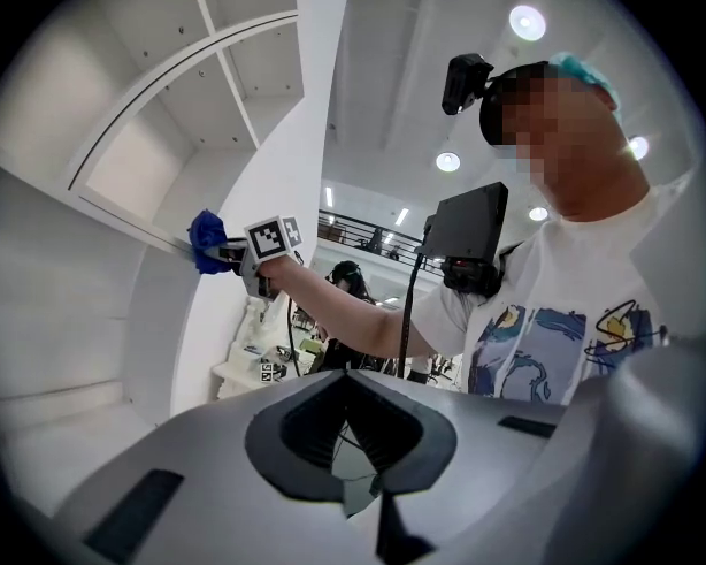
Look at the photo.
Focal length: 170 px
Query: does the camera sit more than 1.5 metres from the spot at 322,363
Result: No.
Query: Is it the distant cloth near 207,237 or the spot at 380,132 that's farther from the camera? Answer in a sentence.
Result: The more distant is the spot at 380,132.
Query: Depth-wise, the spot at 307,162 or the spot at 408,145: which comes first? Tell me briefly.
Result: The spot at 307,162, it seems.
